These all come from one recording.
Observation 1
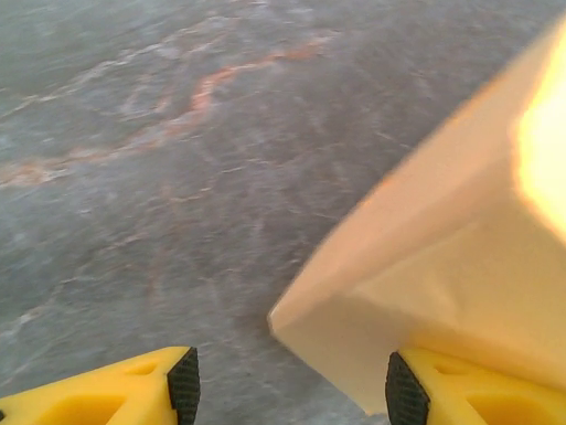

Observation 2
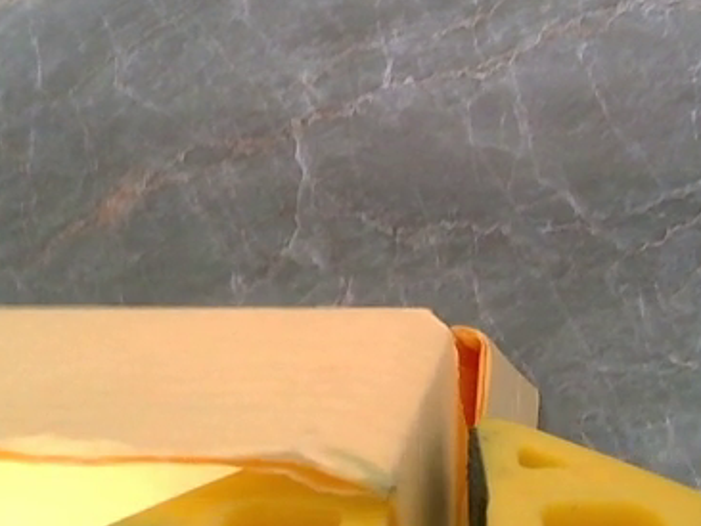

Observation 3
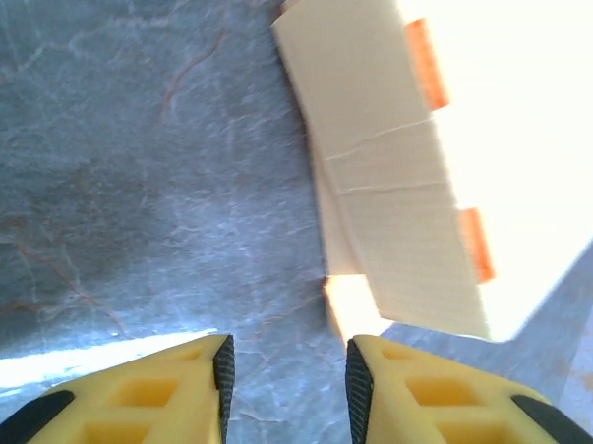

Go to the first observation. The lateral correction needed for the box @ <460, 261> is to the right.
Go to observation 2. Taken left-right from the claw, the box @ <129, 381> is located 3.9 centimeters to the left.
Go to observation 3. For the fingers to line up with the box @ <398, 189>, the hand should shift 2.9 centimeters to the right.
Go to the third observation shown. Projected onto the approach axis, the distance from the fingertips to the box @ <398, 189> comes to 2.7 centimeters.
